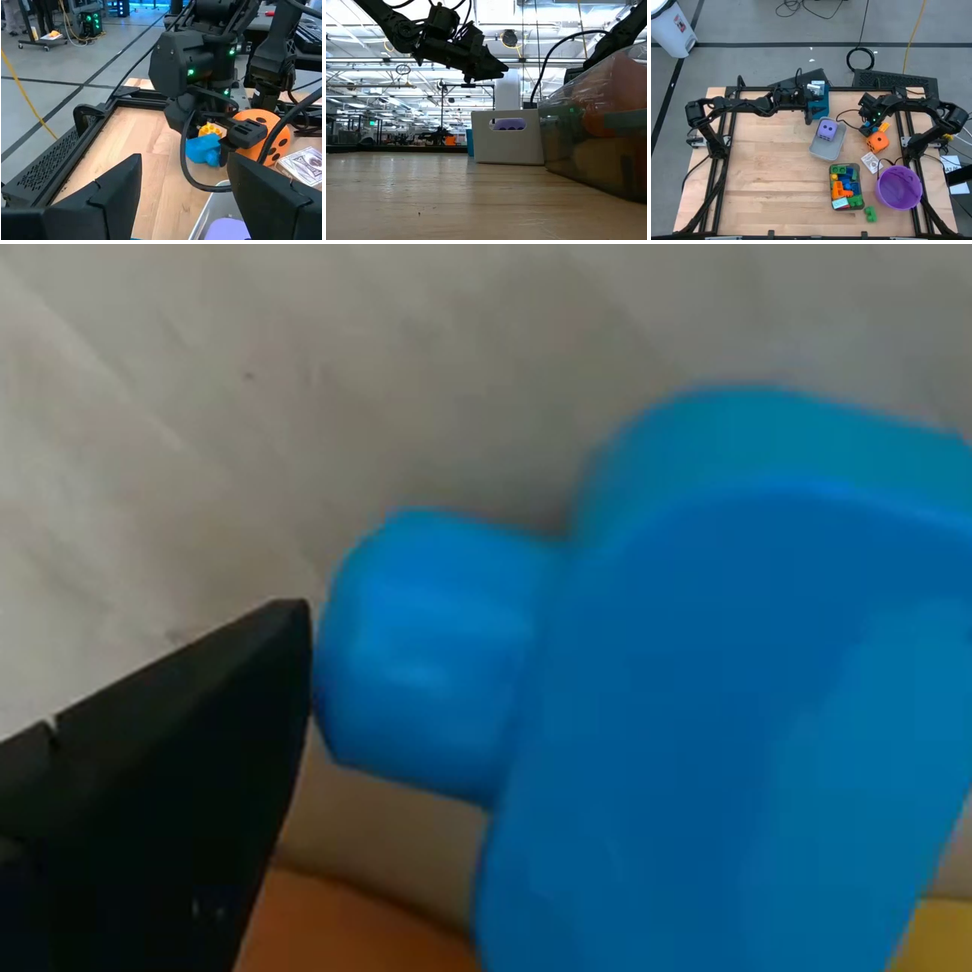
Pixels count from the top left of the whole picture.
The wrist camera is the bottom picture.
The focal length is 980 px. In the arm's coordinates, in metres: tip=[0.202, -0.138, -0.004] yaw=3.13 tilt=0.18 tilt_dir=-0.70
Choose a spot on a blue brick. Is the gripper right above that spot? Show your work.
Blue brick: at (726, 687)
Where the gripper would land: (628, 635)
Offset right in the picture ≈ 0.008 m
Offset up in the picture ≈ 0.009 m, ignoring height (the point only appears below the landing spot because of the viewpoint)
Picture right, in the arm's axes = (cos(yaw), sin(yaw)) = (cos(3.13), sin(3.13)) = (-1.000, 0.012)
Picture up, in the arm's axes = (-sin(yaw), cos(yaw)) = (-0.012, -1.000)
Move = offset right × picture right + offset up × picture up = 0.008 × (-1.000, 0.012) + 0.009 × (-0.012, -1.000) = (-0.008, -0.009) m
New position = tip + move = (0.202, -0.138) + (-0.008, -0.009) = (0.194, -0.147) m
Length of the move = √((-0.008)² + (-0.009)²) = 0.012 m
Lined up (within 0.02 m)? 0.012 < 0.02, so yes
